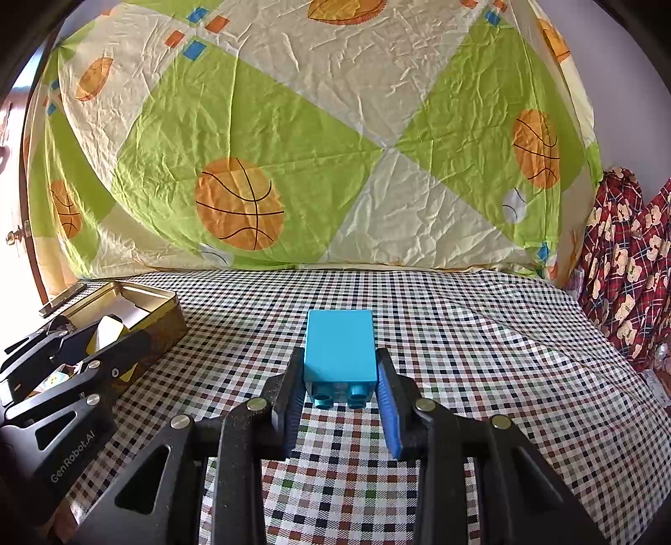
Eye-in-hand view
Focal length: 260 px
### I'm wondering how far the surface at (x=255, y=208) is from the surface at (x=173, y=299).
0.195 m

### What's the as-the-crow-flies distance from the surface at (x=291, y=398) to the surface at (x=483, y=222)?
0.438 m

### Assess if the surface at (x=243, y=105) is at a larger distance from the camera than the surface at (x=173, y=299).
yes

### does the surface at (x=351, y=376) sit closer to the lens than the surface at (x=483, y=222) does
yes

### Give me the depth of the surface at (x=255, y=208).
0.380 m

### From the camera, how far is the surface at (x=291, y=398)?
0.083 m

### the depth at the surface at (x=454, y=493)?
0.041 m

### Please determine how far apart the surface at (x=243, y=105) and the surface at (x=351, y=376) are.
0.409 m

